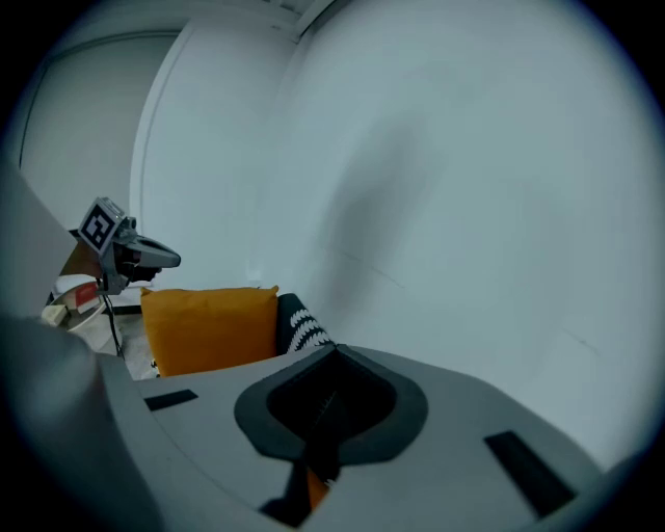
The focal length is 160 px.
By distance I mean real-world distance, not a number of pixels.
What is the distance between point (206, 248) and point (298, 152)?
102.2cm

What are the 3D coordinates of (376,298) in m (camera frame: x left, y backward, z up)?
(-0.098, -0.359, -0.076)

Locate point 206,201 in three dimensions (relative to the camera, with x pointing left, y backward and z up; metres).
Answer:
(0.939, -0.903, 0.479)

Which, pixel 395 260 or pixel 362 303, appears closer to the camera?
pixel 395 260

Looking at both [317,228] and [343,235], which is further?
[317,228]

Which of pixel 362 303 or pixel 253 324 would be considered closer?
pixel 362 303

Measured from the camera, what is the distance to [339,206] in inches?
17.45

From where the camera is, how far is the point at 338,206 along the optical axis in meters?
0.448

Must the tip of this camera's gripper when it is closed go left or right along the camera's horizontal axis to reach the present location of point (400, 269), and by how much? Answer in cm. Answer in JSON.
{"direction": "right", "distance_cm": 14.2}

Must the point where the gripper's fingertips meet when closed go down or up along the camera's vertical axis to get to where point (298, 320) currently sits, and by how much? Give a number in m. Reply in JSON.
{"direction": "down", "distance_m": 0.152}

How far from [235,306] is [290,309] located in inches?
8.43

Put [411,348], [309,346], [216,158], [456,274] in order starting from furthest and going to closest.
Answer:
[216,158] → [309,346] → [411,348] → [456,274]

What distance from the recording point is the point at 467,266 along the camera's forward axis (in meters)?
0.212

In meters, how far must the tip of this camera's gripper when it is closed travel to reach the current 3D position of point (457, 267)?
0.248

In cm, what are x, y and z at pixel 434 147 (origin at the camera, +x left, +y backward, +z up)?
(-19.0, -22.5, 22.8)

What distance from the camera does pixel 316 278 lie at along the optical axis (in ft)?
1.824

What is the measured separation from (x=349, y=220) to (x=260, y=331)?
522 mm

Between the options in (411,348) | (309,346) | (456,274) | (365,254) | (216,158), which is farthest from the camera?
(216,158)

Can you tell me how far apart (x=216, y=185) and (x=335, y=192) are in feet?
3.392

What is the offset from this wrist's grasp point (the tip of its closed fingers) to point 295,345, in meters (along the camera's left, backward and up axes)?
(0.137, -0.422, -0.235)

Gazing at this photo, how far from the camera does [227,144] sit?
2.679 feet

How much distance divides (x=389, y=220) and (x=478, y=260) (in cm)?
19.0

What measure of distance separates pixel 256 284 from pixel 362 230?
110.7 cm

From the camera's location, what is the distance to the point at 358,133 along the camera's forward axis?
1.187 feet

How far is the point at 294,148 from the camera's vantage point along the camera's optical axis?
667 millimetres

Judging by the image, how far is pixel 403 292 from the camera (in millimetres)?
306

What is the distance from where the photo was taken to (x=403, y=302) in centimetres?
30.5
